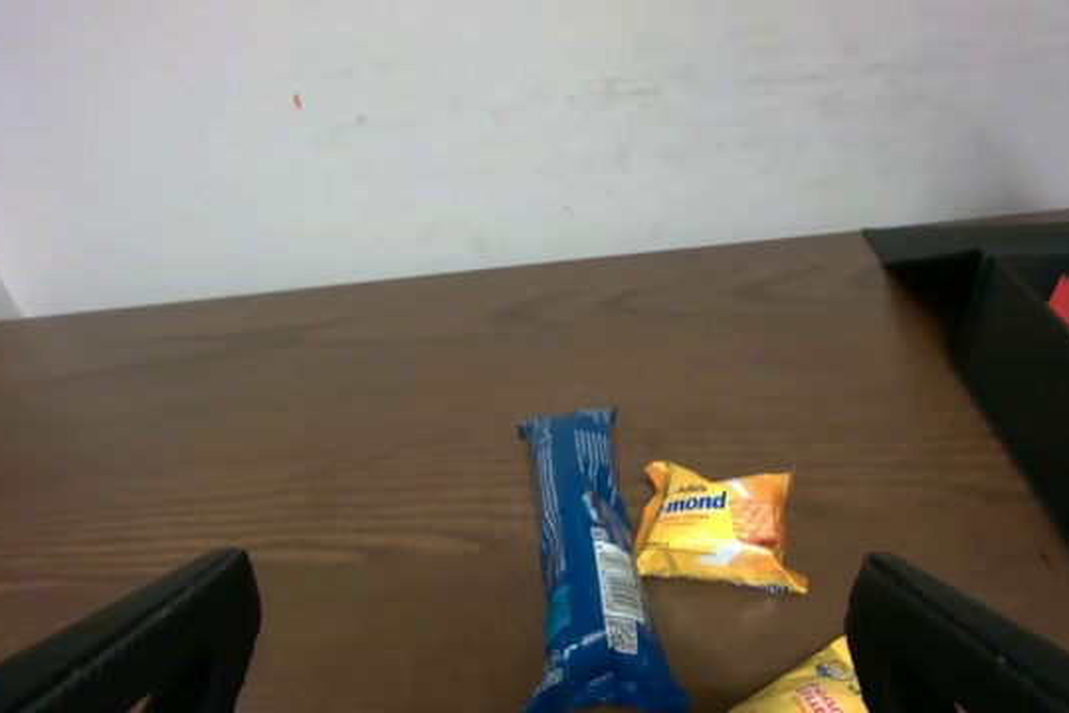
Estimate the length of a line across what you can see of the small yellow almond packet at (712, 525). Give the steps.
Actual span ≈ 6.1 cm
Edge pixels: (642, 519), (784, 532)
Span in the image = sqrt((784 - 642)^2 + (532 - 519)^2) = 143 px
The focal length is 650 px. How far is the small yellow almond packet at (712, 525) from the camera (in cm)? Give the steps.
Distance from the camera = focal length * actual span / span in the image = 650 * 6.1 / 143 = 27.7 cm
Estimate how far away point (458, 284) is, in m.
0.59
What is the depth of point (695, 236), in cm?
60.6
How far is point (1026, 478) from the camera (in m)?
0.32
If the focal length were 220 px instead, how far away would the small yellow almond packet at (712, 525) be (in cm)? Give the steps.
Distance from the camera = focal length * actual span / span in the image = 220 * 6.1 / 143 = 9.4 cm
